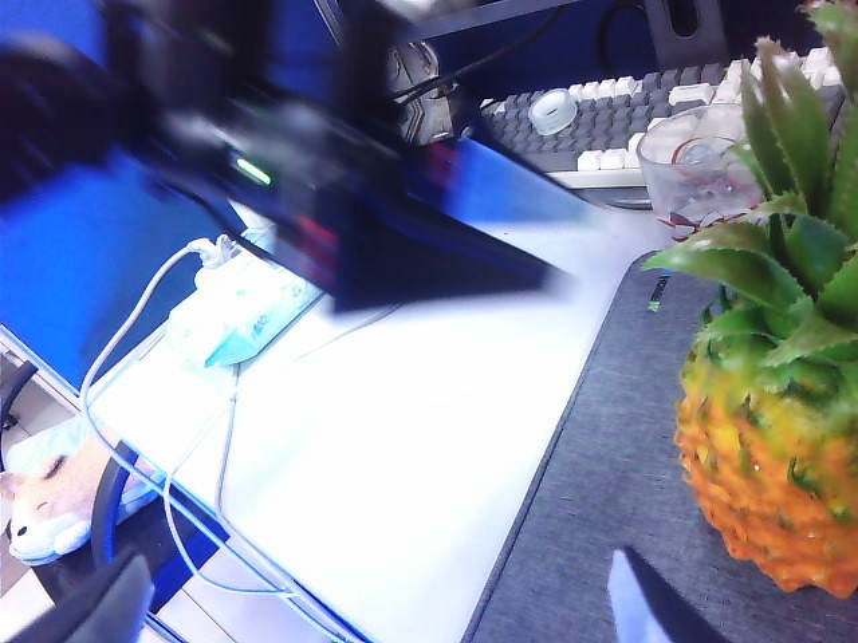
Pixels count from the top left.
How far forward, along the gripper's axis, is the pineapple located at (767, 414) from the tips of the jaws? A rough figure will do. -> Approx. 4in.
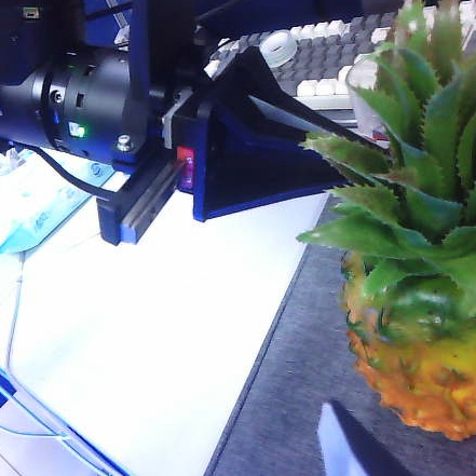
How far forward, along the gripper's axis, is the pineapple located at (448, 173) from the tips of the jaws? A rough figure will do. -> Approx. 4in.
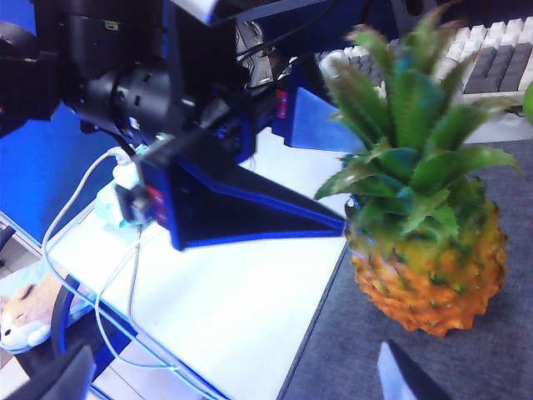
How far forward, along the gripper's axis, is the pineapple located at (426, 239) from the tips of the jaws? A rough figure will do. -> Approx. 4in.
